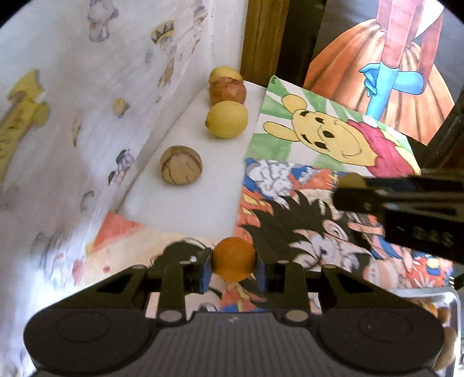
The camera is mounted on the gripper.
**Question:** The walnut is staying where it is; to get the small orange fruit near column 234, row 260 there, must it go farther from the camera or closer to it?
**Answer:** farther

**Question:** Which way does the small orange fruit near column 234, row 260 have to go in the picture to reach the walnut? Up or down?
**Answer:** up

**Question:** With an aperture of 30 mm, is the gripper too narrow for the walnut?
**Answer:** yep

